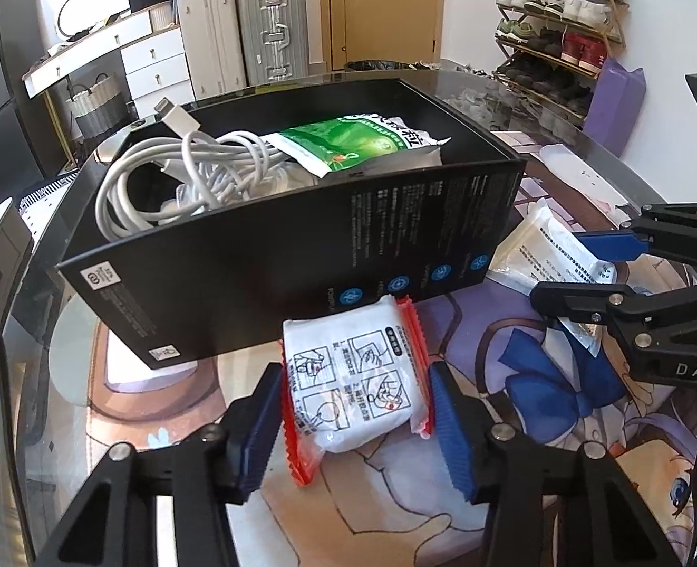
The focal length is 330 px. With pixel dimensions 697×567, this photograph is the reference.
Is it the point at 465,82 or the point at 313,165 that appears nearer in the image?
the point at 313,165

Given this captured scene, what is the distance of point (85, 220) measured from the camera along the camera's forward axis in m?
0.092

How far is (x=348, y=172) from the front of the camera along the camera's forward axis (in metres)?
0.115

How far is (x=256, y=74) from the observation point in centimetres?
141.0

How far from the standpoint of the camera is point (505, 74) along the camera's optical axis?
4.259ft

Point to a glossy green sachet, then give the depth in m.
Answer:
(355, 143), 0.127 m

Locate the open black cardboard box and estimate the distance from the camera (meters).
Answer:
[308, 245], 0.104 meters

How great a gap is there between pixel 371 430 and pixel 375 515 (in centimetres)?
3.7

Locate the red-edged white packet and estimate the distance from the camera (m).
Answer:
(360, 383), 0.102 m

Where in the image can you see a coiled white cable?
[186, 173]

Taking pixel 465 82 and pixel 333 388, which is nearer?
pixel 333 388

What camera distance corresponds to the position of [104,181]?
0.077 meters

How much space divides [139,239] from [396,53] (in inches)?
99.46

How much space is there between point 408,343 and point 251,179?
0.314ft

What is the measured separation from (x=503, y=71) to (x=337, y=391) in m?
1.859

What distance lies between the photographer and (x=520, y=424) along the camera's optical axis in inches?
4.45

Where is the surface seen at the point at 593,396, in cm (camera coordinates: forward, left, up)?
(11.6, -11.8, -5.5)

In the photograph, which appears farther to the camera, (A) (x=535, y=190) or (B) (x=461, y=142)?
(A) (x=535, y=190)

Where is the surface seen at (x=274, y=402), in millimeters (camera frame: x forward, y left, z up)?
(95, 23, -37)

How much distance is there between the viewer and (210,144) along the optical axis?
0.112 metres

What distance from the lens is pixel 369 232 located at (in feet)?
0.354
